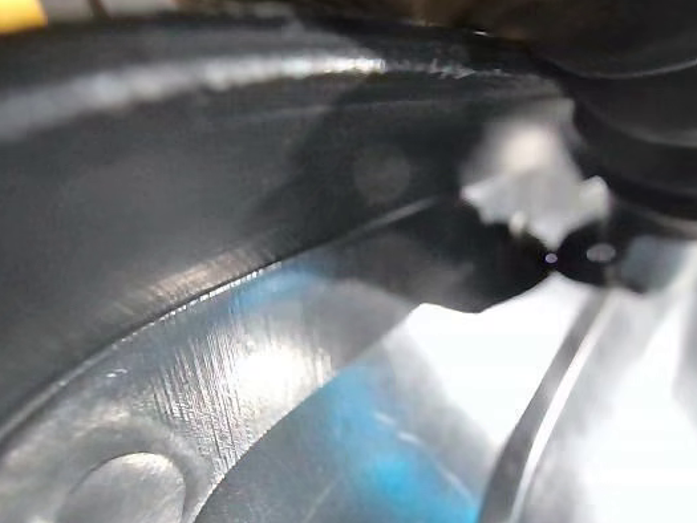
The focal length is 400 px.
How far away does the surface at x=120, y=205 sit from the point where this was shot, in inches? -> 2.0 inches from the camera.
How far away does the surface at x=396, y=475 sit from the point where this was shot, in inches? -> 3.4 inches from the camera.
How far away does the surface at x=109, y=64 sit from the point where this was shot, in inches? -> 1.6 inches from the camera.
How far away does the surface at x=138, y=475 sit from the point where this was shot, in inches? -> 2.6 inches from the camera.
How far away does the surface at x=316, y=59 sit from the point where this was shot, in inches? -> 2.0 inches from the camera.
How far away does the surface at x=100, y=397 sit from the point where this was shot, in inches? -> 2.6 inches from the camera.
